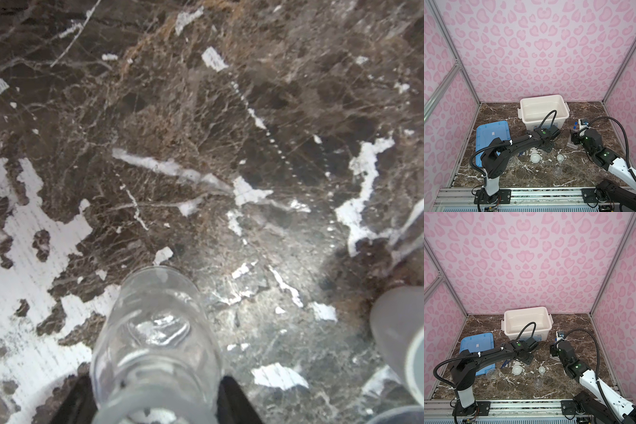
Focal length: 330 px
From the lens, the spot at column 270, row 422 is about 18 cm away.
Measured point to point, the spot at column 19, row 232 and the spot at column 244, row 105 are 12 cm apart.
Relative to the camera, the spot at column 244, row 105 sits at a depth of 15 cm.
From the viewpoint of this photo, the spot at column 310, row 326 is 17 cm away.
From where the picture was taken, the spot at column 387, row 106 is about 16 cm away.
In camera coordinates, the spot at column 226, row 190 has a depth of 15 cm.
